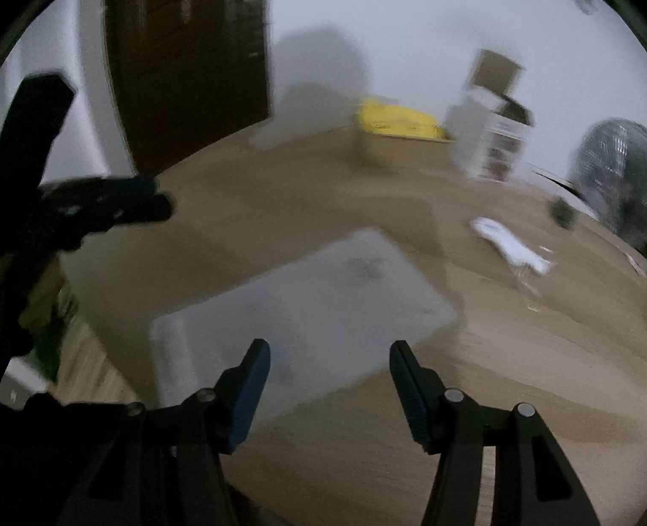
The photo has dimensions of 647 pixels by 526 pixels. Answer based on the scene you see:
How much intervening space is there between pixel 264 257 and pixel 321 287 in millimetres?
63

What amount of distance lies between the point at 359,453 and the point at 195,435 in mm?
112

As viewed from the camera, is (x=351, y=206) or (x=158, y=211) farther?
(x=351, y=206)

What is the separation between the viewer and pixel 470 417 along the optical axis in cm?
5.9

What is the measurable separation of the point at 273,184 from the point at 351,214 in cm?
11.7

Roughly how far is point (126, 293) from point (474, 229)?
0.387 meters

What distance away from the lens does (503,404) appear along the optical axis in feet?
0.442

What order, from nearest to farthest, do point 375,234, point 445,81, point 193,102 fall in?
point 375,234 < point 445,81 < point 193,102

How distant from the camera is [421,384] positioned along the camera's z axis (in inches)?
3.16

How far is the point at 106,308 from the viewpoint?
19.2 centimetres

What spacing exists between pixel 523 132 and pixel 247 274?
43.7cm

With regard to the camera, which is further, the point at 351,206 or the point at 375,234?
the point at 351,206

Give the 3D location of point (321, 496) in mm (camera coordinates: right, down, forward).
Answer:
(-2, 134, 105)

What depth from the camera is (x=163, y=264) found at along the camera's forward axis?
229 millimetres

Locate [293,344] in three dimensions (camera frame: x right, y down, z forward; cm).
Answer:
(-2.1, 5.7, 17.5)

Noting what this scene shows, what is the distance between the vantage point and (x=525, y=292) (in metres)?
0.204

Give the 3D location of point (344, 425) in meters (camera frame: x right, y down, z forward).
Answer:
(0.013, 0.099, 0.137)

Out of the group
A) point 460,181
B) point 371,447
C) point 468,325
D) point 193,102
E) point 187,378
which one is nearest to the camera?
point 371,447

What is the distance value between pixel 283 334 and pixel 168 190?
0.307 meters

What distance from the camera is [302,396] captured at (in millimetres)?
149

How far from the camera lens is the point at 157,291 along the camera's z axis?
0.206 meters

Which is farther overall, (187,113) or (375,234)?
(187,113)

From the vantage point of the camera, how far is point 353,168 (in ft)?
1.183
